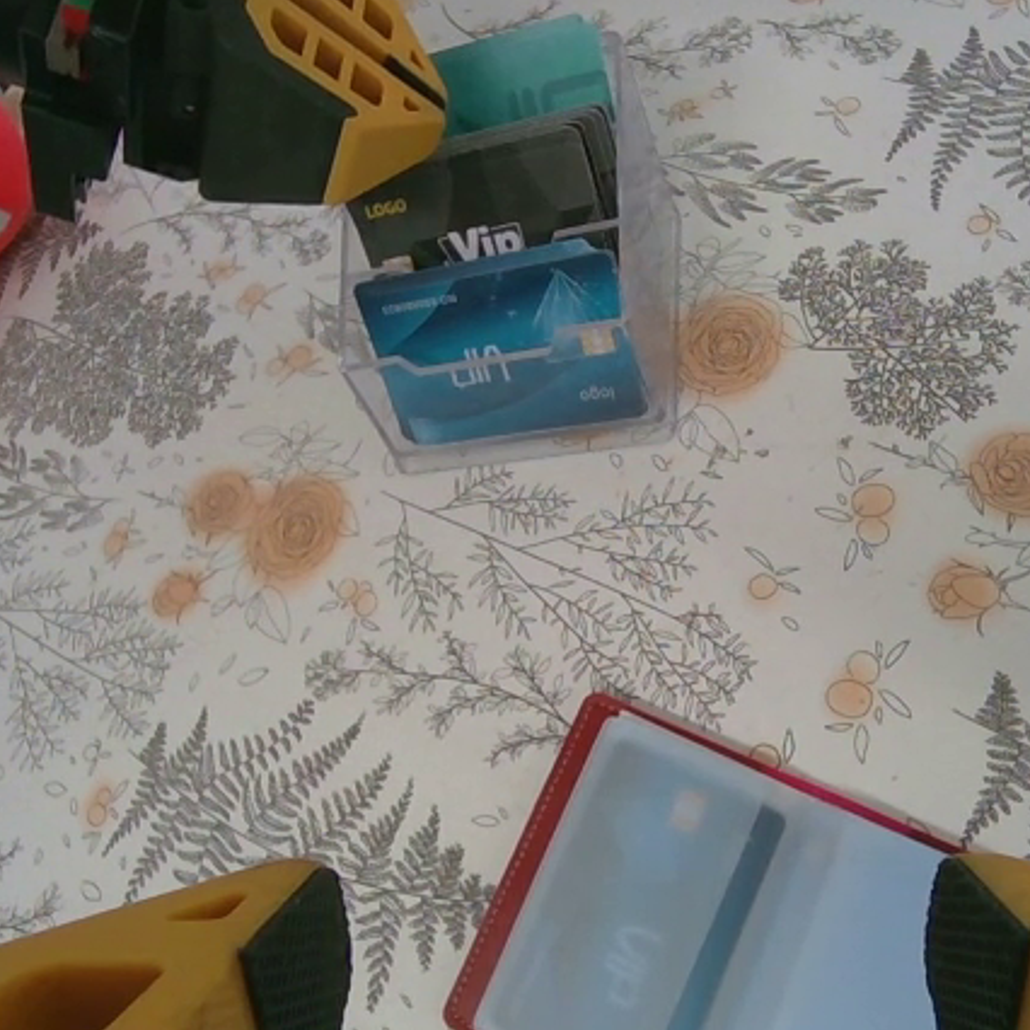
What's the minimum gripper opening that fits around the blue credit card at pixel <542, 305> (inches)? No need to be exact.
2
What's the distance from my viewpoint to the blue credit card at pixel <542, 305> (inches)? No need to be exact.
12
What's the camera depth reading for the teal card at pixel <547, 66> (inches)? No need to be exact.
12
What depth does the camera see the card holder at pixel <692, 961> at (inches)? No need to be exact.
10
